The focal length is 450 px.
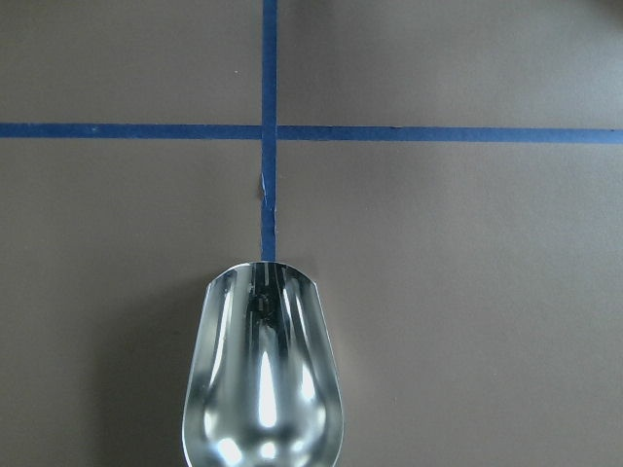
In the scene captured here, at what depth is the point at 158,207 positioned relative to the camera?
0.307m

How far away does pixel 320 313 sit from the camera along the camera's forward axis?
0.304m

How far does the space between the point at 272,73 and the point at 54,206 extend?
0.570 ft

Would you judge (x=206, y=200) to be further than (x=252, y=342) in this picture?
Yes

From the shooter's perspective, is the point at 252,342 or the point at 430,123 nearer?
the point at 252,342

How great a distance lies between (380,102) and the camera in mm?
314

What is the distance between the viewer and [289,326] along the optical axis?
29.4cm

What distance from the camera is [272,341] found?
28.9 cm

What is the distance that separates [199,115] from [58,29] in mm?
110

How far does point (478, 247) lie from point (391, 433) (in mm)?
144

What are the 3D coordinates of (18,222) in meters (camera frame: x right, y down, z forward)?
(-0.199, -0.007, 0.303)

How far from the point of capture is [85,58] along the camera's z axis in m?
0.305

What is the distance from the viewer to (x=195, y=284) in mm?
309

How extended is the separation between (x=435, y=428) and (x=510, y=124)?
221mm

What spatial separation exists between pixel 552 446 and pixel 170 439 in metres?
0.269

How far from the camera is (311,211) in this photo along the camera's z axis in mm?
312

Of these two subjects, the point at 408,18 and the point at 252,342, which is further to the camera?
the point at 408,18

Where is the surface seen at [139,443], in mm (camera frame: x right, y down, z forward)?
(-118, 144, 307)

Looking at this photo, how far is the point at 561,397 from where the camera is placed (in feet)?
1.052

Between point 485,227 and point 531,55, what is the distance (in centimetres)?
12.6

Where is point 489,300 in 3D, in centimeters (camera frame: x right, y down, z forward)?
(12.5, 4.8, 31.8)
